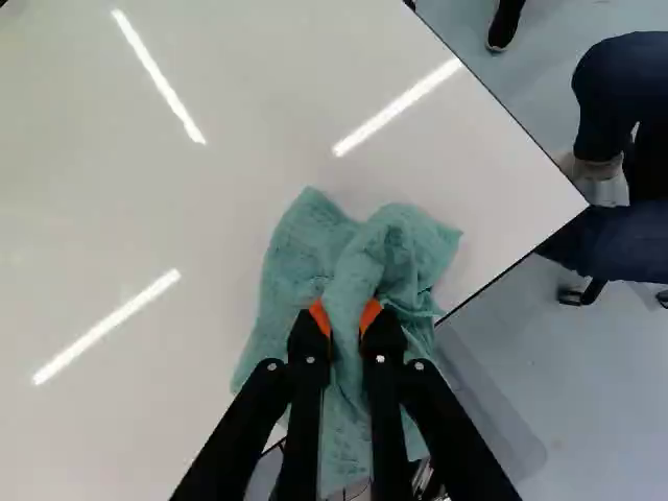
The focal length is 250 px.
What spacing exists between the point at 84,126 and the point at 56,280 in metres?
0.156

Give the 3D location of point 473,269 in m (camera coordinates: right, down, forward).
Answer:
(0.110, 0.009, 0.210)

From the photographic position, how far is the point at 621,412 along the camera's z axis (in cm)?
88.6

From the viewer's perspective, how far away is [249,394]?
0.361ft

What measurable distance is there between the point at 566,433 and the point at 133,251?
139.1cm

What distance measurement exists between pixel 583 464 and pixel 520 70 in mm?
1559

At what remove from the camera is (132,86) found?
9.70 inches

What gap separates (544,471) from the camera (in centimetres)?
89.8

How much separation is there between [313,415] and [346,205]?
0.164m

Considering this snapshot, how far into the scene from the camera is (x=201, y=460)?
8.5 centimetres

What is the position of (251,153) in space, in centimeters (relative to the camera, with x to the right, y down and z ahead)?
(-8.5, -9.7, 23.1)

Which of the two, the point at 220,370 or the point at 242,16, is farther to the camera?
the point at 242,16

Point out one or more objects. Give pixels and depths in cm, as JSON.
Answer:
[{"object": "table", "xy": [224, 223], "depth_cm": 22.8}]

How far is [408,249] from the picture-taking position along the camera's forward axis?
15.6 cm

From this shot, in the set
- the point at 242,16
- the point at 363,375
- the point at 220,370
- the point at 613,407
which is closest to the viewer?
the point at 363,375

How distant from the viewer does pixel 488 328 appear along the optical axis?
0.945m

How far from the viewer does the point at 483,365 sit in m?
0.938

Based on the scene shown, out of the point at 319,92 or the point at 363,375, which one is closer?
the point at 363,375
